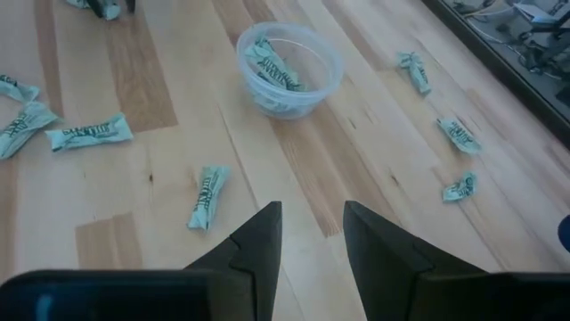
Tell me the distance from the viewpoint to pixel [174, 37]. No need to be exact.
34 centimeters
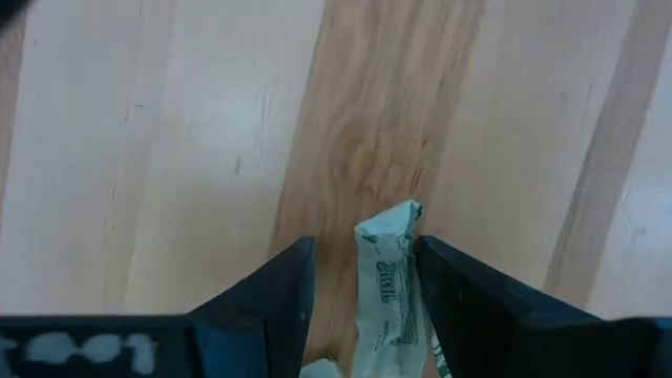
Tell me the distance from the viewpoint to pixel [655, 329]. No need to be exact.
4 centimeters
